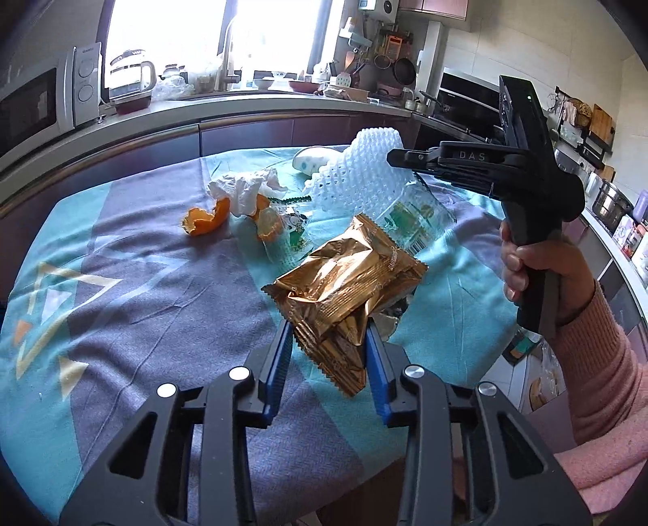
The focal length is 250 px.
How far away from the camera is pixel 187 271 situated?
18.3 cm

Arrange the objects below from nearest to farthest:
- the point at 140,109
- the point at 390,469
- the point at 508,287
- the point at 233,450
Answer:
1. the point at 233,450
2. the point at 390,469
3. the point at 508,287
4. the point at 140,109

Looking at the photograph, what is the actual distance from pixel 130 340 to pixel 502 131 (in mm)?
1833

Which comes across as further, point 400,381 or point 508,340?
point 508,340

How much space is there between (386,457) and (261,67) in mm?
1612

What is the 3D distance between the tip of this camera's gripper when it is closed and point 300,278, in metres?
0.031

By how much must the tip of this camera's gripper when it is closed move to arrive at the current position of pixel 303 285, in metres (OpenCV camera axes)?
(-0.012, -0.022, 0.006)

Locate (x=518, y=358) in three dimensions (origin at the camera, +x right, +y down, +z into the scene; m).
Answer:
(0.997, 0.496, 0.936)

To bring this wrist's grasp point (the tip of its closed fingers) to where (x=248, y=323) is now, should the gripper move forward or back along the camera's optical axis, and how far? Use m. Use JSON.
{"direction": "forward", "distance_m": 0.030}

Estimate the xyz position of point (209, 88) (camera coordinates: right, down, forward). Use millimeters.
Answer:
(-505, -753, 797)

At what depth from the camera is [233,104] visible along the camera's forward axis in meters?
0.536

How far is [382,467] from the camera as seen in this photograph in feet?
0.336

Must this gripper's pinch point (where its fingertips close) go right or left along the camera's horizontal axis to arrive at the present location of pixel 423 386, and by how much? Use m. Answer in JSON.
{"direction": "right", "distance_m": 0.032}

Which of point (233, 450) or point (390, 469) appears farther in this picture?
point (390, 469)

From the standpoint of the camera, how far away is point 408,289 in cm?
13.1

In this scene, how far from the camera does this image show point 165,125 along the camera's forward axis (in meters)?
0.428

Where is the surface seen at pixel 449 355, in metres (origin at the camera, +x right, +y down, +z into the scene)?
(0.094, 0.071, 0.163)

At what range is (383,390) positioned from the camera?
0.242 ft

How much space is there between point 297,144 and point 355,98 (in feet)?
1.526

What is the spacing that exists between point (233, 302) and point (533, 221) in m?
0.238

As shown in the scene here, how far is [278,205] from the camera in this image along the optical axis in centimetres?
20.4

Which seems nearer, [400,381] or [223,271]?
[400,381]

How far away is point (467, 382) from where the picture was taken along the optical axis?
0.483 ft

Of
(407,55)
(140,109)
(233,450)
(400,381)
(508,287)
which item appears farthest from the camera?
(407,55)

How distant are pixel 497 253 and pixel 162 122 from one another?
2.315 ft

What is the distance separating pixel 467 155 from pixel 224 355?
0.212m

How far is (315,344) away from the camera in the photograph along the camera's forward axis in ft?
0.376
